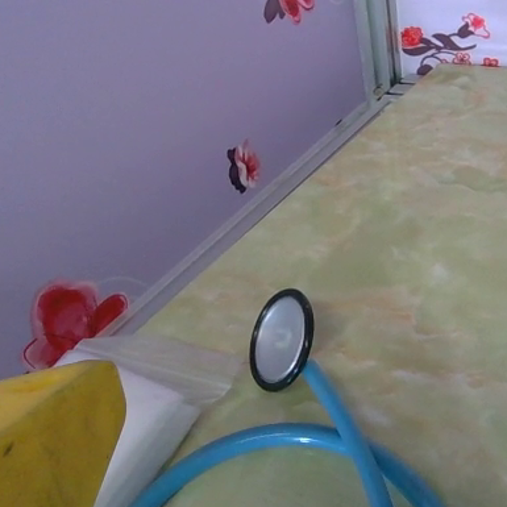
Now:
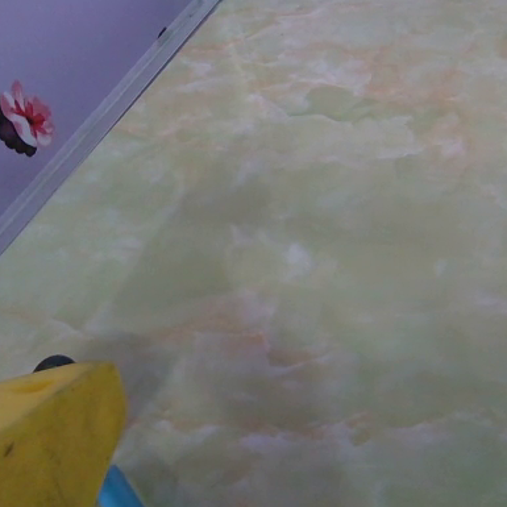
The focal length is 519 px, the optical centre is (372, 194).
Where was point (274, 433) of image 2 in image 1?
[415, 372]
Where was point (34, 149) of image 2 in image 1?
[245, 189]
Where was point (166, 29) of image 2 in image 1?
[341, 121]
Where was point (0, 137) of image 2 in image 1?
[229, 175]
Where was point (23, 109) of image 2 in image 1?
[245, 159]
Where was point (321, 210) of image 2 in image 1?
[459, 245]
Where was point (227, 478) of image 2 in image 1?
[381, 392]
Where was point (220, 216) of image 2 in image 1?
[385, 240]
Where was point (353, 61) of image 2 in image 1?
[491, 152]
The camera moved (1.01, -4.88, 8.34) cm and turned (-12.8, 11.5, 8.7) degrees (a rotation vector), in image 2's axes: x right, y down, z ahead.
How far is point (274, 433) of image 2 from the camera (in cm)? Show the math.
Match in image 1: (415, 372)
Lens distortion: small
Corrected for the turn = (415, 372) rotated by (12.8, -11.5, -8.7) degrees = (328, 249)
Parallax in y = 249 − 433 = -184 px
Pixels from centre = 249 − 194 = 55 px
Depth = (focal length × move down − pixels from centre × move ahead) / parallax = (519 × (-4.88) − 55 × 8.34) / (-184) = (-2532.72 − 458.7) / (-184) = -2991.42 / (-184) = 16.3 cm
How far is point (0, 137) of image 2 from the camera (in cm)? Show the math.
Match in image 1: (229, 175)
Lens distortion: too large to triangulate
Estimated depth ≈ 30.0 cm
